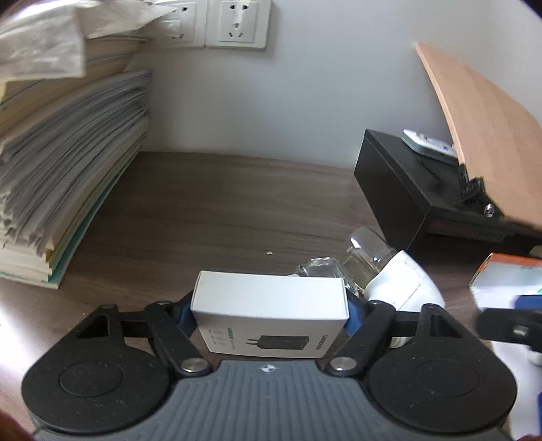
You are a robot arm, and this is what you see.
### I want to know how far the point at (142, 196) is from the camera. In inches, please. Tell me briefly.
From the viewpoint of this photo, the point at (142, 196) is 10.6 inches away.

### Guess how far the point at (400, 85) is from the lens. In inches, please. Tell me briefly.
The estimated depth of the point at (400, 85) from the camera is 11.6 inches.

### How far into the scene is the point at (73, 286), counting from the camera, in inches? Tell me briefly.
The depth of the point at (73, 286) is 6.4 inches.

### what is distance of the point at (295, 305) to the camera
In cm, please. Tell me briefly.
Along the camera's viewing axis, the point at (295, 305) is 10.9 centimeters out.

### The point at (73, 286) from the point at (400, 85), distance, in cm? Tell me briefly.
The point at (73, 286) and the point at (400, 85) are 46.8 centimeters apart.

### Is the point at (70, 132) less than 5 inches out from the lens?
no

